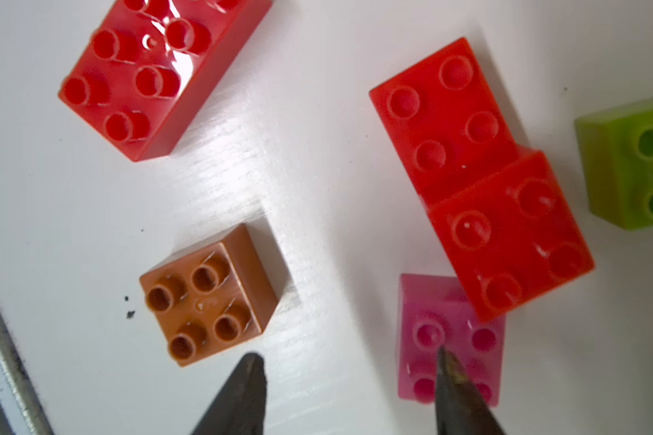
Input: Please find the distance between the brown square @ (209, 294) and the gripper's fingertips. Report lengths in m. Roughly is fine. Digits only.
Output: 0.05
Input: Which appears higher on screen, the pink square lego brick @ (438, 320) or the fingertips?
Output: the pink square lego brick @ (438, 320)
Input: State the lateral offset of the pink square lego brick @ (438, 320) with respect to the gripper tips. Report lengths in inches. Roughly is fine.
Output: right 1
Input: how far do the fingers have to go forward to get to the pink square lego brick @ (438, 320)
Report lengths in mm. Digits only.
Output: 22
